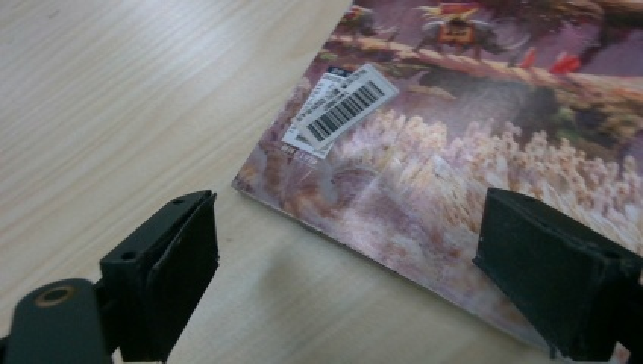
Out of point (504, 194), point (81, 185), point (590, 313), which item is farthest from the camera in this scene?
point (81, 185)

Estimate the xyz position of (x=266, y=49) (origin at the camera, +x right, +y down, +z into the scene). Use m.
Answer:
(-0.027, -0.065, 0.161)

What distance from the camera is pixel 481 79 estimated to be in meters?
0.127

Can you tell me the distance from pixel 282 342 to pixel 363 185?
0.061 meters

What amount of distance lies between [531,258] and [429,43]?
101 millimetres

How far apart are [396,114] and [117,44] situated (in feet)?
0.547

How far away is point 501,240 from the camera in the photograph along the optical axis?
0.082 metres

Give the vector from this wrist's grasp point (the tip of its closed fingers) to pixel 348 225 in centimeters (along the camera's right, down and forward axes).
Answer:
(0.0, 0.8, 0.6)

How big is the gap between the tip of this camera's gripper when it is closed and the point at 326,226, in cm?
1.4

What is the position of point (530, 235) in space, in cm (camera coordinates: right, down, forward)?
(4.7, 1.2, 7.3)

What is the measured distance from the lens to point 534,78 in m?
0.121

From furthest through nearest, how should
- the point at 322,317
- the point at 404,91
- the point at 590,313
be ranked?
the point at 404,91 → the point at 322,317 → the point at 590,313

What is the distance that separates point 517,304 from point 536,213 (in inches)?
0.86

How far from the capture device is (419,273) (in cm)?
10.9

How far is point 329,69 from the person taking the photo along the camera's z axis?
146 mm

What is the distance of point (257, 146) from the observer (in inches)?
5.53

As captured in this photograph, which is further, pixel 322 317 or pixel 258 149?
pixel 258 149

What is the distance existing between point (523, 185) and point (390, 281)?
0.050 m

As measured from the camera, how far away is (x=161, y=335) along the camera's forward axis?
0.067 m

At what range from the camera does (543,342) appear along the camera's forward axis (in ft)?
0.287

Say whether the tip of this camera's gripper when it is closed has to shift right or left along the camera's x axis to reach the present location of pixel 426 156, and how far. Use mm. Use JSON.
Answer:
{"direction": "right", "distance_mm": 29}

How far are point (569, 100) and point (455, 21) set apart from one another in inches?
2.16

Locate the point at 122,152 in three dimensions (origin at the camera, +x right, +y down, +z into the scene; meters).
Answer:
(-0.095, -0.014, 0.156)

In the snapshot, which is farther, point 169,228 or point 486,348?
point 486,348

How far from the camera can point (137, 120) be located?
162 mm

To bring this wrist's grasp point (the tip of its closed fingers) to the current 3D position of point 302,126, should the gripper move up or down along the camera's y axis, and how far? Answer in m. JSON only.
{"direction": "up", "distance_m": 0.031}

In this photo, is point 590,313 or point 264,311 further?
point 264,311
